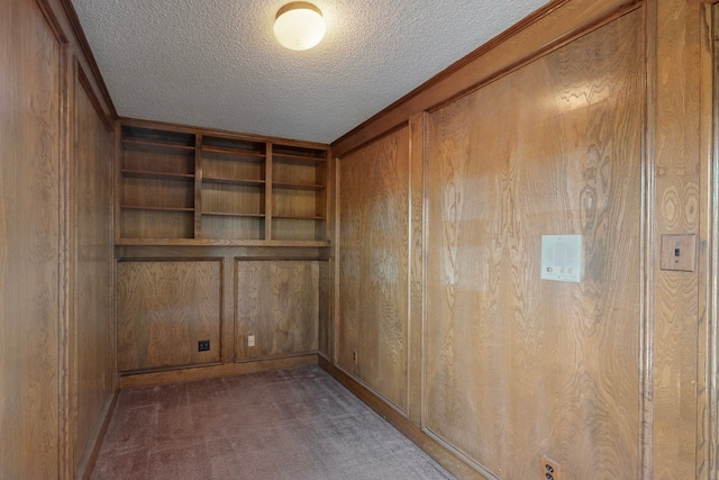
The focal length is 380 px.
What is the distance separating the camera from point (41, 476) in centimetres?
146

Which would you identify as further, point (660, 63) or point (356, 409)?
point (356, 409)

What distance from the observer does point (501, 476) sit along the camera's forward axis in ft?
6.19

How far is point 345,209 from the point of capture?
3.63 metres

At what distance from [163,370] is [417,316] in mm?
2495

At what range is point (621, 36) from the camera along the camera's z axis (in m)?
1.41

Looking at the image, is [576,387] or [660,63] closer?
[660,63]

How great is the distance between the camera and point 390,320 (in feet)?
9.38

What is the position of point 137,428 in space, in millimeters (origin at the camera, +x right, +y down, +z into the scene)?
(-1541, 1311, 2652)

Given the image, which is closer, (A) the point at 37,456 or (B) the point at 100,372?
(A) the point at 37,456

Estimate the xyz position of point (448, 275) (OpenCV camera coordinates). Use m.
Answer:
(0.53, 0.21, 2.26)

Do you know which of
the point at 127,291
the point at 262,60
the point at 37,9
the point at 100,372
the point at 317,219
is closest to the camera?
the point at 37,9

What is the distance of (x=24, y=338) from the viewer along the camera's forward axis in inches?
51.4

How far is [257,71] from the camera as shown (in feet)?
7.39

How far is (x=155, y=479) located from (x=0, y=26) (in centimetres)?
218

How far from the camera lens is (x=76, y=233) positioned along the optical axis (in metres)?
1.92

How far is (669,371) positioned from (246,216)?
336 cm

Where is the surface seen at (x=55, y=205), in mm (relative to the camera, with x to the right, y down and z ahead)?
(-1311, -150, 1648)

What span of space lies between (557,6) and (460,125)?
715 mm

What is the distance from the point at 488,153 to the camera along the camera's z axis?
6.56 ft

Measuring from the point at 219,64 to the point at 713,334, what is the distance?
97.4 inches

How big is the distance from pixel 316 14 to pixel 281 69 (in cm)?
66

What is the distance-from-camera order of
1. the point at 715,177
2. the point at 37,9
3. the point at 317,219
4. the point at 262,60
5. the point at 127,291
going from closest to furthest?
the point at 715,177, the point at 37,9, the point at 262,60, the point at 127,291, the point at 317,219
